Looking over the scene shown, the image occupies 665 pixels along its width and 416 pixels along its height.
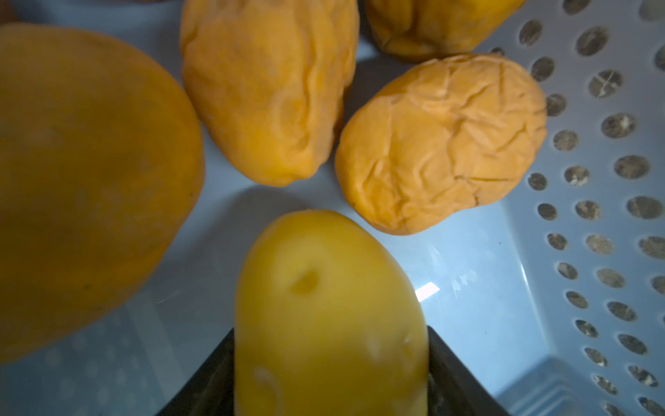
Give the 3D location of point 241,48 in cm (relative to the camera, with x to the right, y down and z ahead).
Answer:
(-2.3, -3.9, 6.1)

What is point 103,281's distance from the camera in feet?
0.183

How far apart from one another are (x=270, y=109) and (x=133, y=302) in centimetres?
9.3

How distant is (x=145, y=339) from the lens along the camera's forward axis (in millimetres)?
96

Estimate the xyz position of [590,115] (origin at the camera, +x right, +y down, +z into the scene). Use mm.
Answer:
(96, -31, 86)

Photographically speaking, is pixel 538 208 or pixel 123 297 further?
pixel 538 208

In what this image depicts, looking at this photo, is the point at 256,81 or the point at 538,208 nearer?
the point at 256,81

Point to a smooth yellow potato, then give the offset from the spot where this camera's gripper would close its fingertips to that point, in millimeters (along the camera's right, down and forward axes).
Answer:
[324, 288], offset (-2, -30, -31)

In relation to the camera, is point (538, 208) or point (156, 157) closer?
point (156, 157)

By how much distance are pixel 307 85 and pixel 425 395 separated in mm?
85

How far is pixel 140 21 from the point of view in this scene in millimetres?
96

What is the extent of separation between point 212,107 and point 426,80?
65mm

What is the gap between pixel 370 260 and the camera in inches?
2.81

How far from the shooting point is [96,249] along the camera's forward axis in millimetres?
52

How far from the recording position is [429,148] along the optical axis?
0.069 meters

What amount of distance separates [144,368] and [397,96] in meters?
0.136

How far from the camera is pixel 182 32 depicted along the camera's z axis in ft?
0.222

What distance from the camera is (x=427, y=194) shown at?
0.074 m
